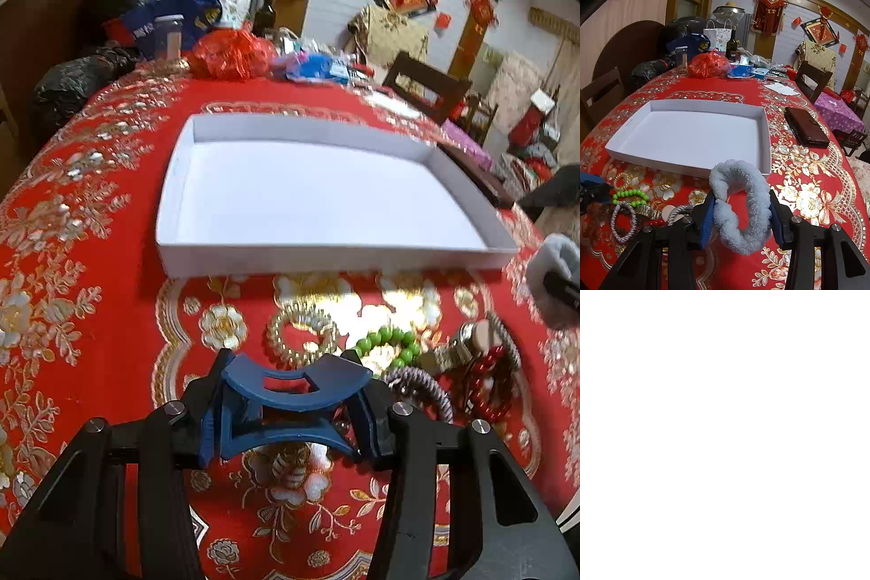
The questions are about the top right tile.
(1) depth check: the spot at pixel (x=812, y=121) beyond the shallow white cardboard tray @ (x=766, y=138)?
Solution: yep
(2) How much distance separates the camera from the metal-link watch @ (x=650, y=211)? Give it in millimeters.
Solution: Its depth is about 155 mm.
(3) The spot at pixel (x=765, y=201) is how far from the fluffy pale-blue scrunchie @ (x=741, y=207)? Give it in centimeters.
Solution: That's roughly 10.2 cm.
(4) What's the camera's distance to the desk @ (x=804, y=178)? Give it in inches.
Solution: The desk @ (x=804, y=178) sits about 8.5 in away.
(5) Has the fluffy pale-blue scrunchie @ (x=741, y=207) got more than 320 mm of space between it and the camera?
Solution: nope
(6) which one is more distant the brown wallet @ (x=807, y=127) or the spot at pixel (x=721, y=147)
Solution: The brown wallet @ (x=807, y=127) is deeper.
